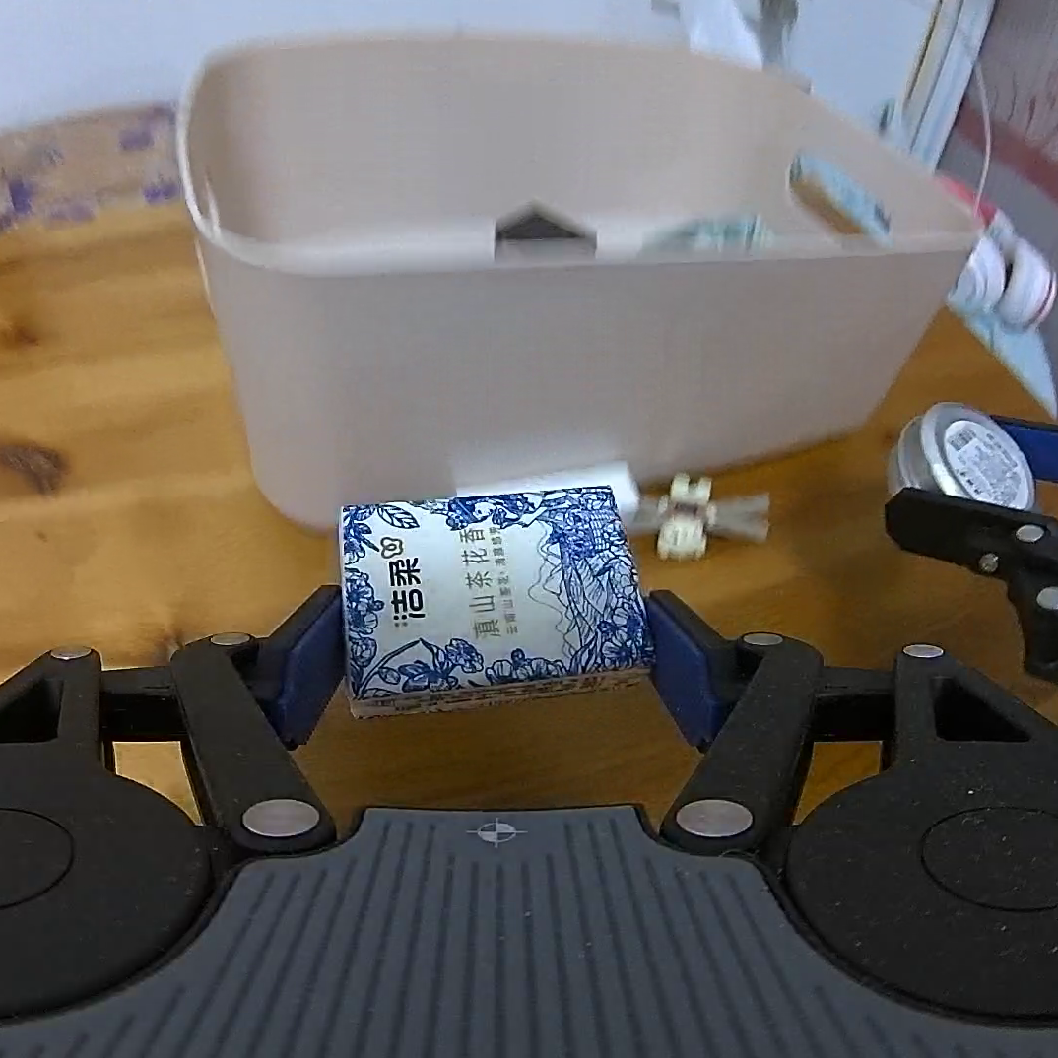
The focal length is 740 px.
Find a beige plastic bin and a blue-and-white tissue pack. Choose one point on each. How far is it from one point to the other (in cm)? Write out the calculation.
Beige plastic bin: pixel (350, 176), depth ≈ 33.9 cm
Blue-and-white tissue pack: pixel (470, 599), depth ≈ 13.7 cm
Difference across the image ≈ 17.0 cm
Depth difference = 33.9 - 13.7 = 20.2 cm
Total distance = sqrt(difference across the image^2 + depth difference^2) = sqrt(17.0^2 + 20.2^2) = 26.4 cm
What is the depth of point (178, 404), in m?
0.28
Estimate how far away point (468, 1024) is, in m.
0.04
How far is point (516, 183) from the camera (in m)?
0.37
